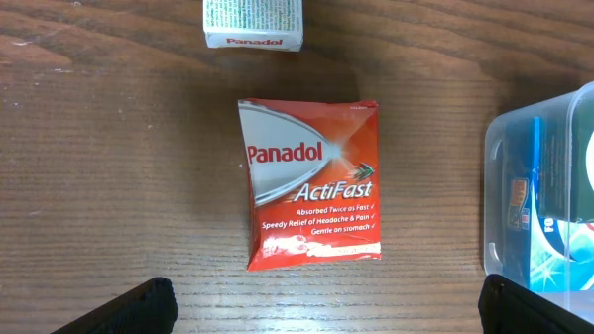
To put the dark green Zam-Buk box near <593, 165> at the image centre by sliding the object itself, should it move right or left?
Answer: Left.
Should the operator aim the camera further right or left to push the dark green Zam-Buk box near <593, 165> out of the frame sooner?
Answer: Left.
